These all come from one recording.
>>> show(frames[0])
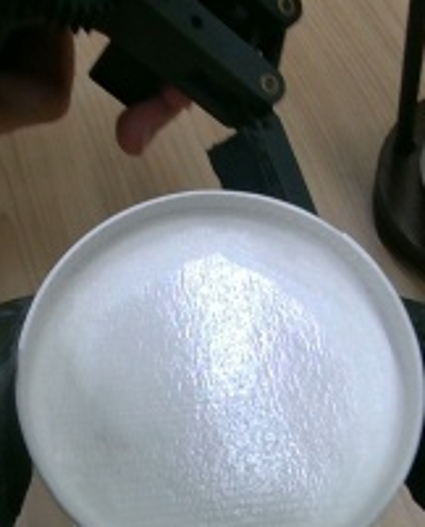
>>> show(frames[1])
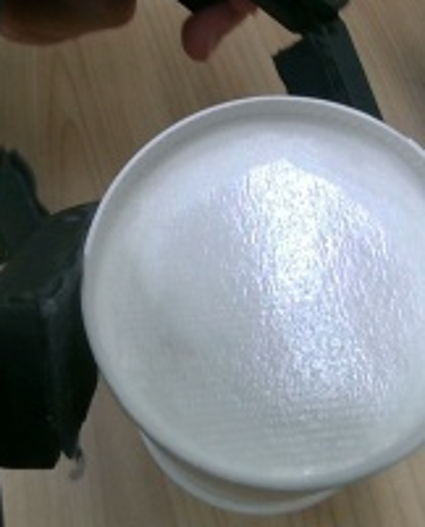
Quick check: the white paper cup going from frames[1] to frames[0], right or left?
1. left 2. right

1. left

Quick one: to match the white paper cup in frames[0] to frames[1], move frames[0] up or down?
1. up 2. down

1. up

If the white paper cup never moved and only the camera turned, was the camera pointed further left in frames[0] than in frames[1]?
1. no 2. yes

1. no

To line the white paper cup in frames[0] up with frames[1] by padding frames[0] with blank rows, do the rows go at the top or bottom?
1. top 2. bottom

2. bottom

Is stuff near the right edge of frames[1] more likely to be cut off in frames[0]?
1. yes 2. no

2. no

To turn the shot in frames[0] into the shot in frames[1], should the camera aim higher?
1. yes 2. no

2. no

